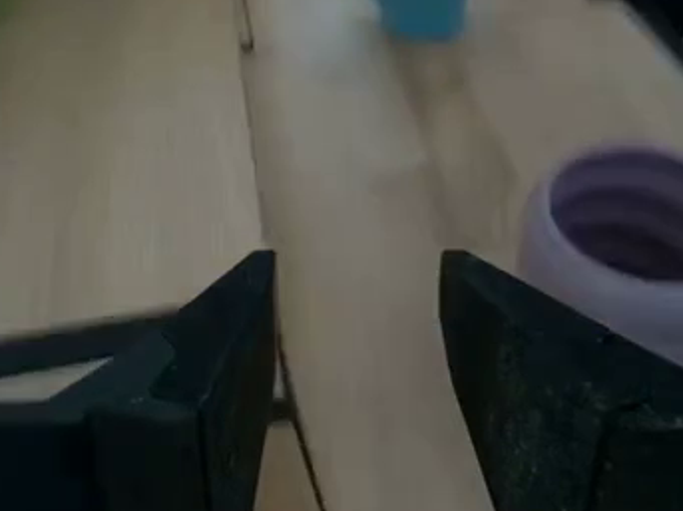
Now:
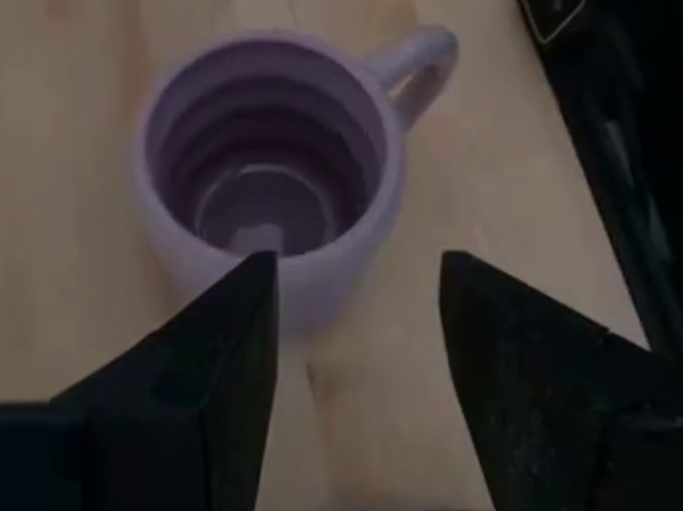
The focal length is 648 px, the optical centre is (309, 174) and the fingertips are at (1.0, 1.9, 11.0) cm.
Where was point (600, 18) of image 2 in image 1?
out of view
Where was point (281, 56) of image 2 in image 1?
[630, 169]
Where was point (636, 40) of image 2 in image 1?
out of view
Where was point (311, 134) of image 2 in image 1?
[667, 234]
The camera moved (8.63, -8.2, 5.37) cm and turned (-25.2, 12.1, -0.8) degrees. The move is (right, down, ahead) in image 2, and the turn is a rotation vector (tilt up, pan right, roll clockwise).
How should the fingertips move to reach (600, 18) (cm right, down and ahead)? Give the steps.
In image 1: out of view, so can't triangulate
Depth by eye: about 29.1 cm
Right of the camera = (x - centre x) * depth / focal length = (600 - 309) * 29.1 / 648 = 13.1 cm
Down from the camera = (y - centre y) * depth / focal length = (18 - 174) * 29.1 / 648 = -7.0 cm
Offset = (right, down, depth) - fingertips = (13.1, -7.0, 29.1) - (1.0, 1.9, 11.0) = (12.1, -8.9, 18.1) cm
Between the fingers? no
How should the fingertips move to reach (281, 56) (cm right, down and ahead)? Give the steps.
In image 1: (630, 169)
Lens distortion: small
With the camera's turn undone = (630, 169) rotated by (25.2, -12.1, 0.8) degrees = (497, -121)
Parallax in x = 497 - 281 = 216 px
Pixels from centre = 497 - 309 = 188 px
Depth = (focal length * move right - pixels from centre * move ahead) / parallax = (648 * 8.63 - 188 * 5.37) / 216 = (5592.24 - 1009.56) / 216 = 4582.68 / 216 = 21.2 cm
Right of the camera = (x - centre x) * depth / focal length = (281 - 309) * 21.2 / 648 = -0.9 cm
Down from the camera = (y - centre y) * depth / focal length = (56 - 174) * 21.2 / 648 = -3.9 cm
Offset = (right, down, depth) - fingertips = (-0.9, -3.9, 21.2) - (1.0, 1.9, 11.0) = (-1.9, -5.8, 10.2) cm
Between the fingers? no
